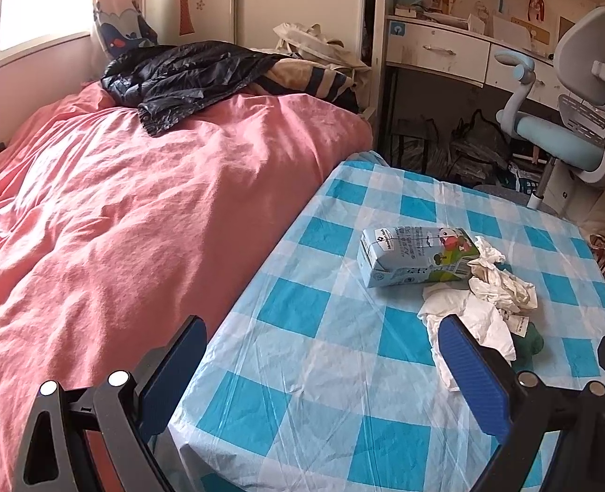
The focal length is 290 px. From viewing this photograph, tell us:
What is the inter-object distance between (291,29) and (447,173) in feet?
3.298

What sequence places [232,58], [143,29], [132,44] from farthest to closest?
1. [143,29]
2. [132,44]
3. [232,58]

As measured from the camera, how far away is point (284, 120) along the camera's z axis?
54.4 cm

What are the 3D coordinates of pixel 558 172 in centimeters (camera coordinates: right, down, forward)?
(109.4, -31.0, 84.0)

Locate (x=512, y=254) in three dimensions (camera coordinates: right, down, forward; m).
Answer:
(0.288, 0.014, 0.321)

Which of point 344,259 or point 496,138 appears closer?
point 344,259

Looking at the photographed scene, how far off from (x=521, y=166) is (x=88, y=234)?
66.57 inches

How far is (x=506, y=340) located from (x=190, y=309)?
27.7cm

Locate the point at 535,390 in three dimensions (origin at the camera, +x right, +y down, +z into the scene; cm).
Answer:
(6.5, 4.2, 5.4)

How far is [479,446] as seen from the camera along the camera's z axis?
14.9cm

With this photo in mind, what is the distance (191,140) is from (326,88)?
0.408m

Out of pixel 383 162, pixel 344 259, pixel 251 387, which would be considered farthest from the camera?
pixel 383 162

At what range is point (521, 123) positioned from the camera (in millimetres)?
584

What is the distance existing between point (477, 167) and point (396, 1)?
92.0 centimetres

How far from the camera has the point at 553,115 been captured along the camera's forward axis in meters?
0.787

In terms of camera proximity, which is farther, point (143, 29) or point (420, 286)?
point (143, 29)

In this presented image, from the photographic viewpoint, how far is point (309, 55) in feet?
2.805

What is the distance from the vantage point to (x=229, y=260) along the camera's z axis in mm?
292

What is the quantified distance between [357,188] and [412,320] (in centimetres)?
24.5

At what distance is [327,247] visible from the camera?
33.1cm

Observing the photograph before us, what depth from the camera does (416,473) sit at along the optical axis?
5.60 inches

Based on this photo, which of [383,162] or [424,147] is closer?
[383,162]

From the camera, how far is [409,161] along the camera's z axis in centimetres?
133.0
